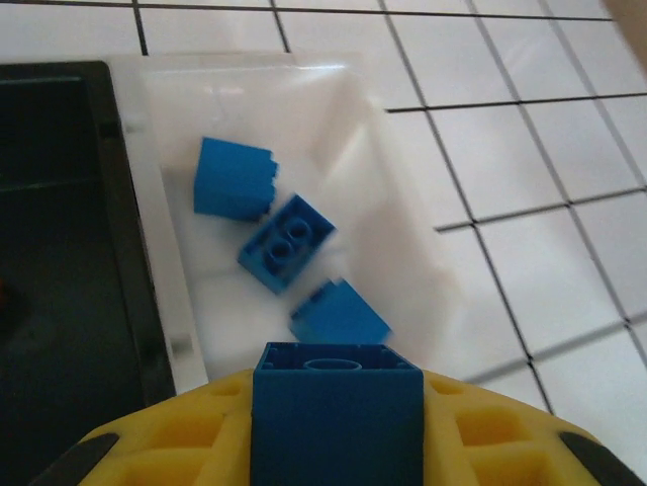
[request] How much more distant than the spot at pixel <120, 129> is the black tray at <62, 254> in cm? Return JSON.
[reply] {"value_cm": 4.8}
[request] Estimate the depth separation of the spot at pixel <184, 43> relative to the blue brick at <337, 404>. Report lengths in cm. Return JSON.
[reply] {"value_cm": 22.1}
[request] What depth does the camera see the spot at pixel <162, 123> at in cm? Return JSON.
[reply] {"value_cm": 19.3}
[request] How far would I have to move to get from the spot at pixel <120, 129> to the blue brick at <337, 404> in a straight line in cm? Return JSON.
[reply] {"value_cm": 14.7}
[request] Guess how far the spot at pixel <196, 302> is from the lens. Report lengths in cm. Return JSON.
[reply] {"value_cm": 21.4}
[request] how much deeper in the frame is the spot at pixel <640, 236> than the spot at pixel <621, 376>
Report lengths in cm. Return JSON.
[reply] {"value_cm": 5.6}
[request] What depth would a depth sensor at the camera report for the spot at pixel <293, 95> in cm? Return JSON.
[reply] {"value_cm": 20.8}
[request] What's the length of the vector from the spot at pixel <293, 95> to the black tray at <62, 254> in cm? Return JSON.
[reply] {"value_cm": 14.5}
